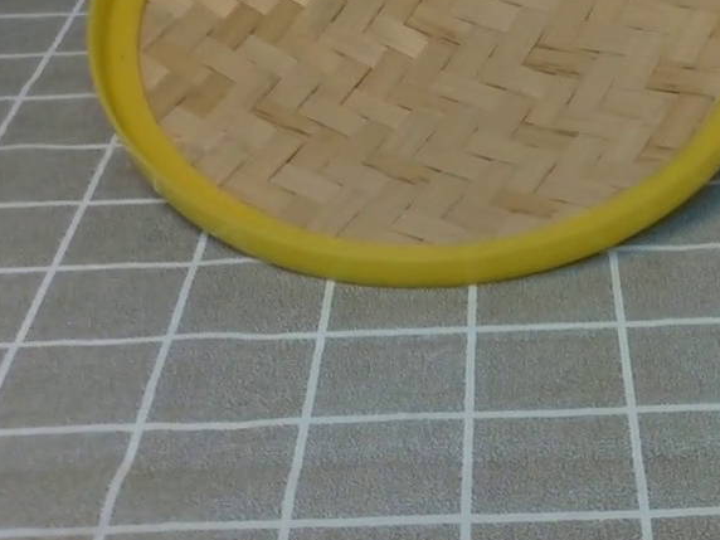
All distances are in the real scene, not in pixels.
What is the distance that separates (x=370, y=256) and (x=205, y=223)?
61 millimetres

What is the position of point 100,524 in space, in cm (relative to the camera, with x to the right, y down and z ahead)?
(-6.8, 6.7, 31.1)

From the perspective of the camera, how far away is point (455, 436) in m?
0.319

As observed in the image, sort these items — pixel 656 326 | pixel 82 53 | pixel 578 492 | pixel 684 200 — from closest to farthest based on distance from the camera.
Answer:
pixel 578 492
pixel 656 326
pixel 684 200
pixel 82 53

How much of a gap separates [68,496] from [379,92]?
0.652 ft

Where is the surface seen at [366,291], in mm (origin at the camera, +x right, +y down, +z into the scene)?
(2, 7, 377)

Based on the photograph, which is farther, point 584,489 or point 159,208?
point 159,208

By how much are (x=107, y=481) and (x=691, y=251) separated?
19.7 centimetres

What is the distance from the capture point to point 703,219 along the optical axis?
0.386m

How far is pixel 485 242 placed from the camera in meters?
0.374

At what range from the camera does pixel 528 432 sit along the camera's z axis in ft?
1.038

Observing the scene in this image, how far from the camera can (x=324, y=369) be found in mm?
349

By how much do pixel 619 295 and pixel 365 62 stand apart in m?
0.154

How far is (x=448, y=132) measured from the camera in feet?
1.397

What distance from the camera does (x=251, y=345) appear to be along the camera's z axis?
362 mm

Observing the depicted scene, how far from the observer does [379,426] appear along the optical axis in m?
0.326

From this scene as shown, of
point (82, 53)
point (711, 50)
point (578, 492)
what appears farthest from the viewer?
point (82, 53)

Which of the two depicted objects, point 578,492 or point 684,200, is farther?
point 684,200

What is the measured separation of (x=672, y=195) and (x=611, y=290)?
41 mm

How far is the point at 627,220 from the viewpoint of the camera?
371 millimetres

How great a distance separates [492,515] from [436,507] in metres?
0.015

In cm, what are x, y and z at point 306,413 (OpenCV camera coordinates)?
(-1.5, 4.2, 33.5)

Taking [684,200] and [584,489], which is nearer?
[584,489]
